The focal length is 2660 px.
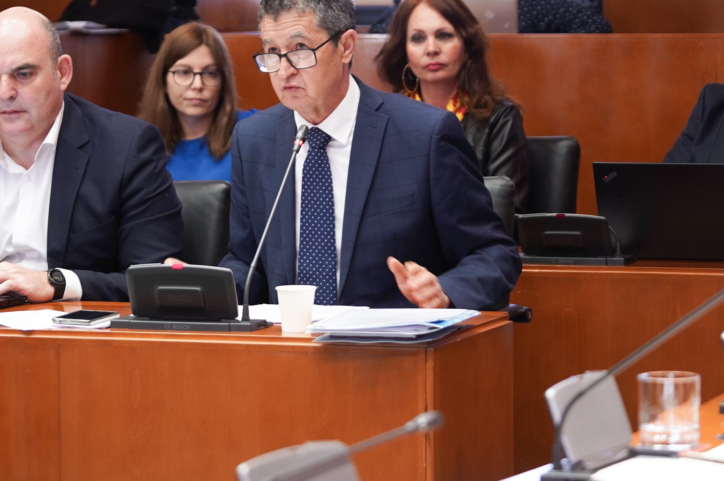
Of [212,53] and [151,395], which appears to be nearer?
[151,395]

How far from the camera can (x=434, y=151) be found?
5.32 meters

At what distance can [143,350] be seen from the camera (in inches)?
167

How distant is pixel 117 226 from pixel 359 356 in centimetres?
197

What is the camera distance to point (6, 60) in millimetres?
5811

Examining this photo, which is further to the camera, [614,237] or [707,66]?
[707,66]

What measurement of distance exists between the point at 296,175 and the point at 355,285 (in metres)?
0.29

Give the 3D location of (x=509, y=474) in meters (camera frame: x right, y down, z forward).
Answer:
(0.25, 0.40, 4.52)

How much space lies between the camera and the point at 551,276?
21.5 feet

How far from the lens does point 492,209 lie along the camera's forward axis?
5.44 m

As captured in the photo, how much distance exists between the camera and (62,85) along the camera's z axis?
6035 millimetres

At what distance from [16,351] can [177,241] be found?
1682 mm

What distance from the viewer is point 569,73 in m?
8.93

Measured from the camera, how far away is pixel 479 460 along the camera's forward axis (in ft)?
14.3

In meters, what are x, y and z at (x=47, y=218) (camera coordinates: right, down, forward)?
(-0.70, -0.05, 5.87)

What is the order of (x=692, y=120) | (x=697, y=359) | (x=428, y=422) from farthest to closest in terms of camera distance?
1. (x=692, y=120)
2. (x=697, y=359)
3. (x=428, y=422)

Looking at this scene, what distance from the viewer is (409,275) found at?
478 centimetres

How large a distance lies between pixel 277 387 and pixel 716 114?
12.6 feet

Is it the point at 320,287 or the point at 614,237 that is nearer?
the point at 320,287

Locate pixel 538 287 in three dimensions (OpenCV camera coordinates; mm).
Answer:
(438, 115, 6603)

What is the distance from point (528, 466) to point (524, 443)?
0.35 feet

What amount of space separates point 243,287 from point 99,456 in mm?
1235

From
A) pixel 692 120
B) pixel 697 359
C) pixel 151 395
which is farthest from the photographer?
pixel 692 120
